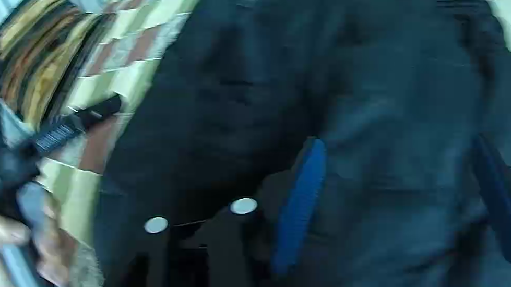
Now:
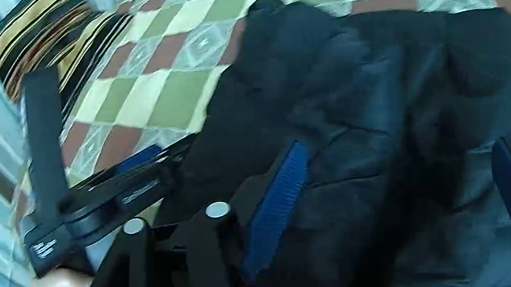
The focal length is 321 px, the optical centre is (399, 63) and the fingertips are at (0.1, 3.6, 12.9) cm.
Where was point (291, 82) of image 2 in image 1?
[213, 50]
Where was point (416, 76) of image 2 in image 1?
[322, 36]
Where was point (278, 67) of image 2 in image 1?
[204, 37]
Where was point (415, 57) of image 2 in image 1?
[323, 17]
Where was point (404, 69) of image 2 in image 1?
[313, 31]
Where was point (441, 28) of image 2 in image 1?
out of view
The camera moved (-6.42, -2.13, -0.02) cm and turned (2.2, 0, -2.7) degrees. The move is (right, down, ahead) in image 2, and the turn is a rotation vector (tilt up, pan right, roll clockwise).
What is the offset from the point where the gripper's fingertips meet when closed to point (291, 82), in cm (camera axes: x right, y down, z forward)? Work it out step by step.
Same point in image 1: (213, 50)
Lens distortion: too large to triangulate
Depth ≈ 18.8 cm
Right of the camera ≈ -6.6 cm
Down from the camera ≈ 1.2 cm
Offset = (right, down, depth) − fingertips = (-6.6, 1.2, 18.8) − (0.1, 3.6, 12.9) = (-6.7, -2.4, 5.9) cm
Between the fingers? no
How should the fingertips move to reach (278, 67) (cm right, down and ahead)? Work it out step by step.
Same point in image 1: (204, 37)
Lens distortion: too large to triangulate
Depth ≈ 19.2 cm
Right of the camera ≈ -7.6 cm
Down from the camera ≈ 0.2 cm
Offset = (right, down, depth) − fingertips = (-7.6, 0.2, 19.2) − (0.1, 3.6, 12.9) = (-7.7, -3.4, 6.3) cm
Between the fingers? no
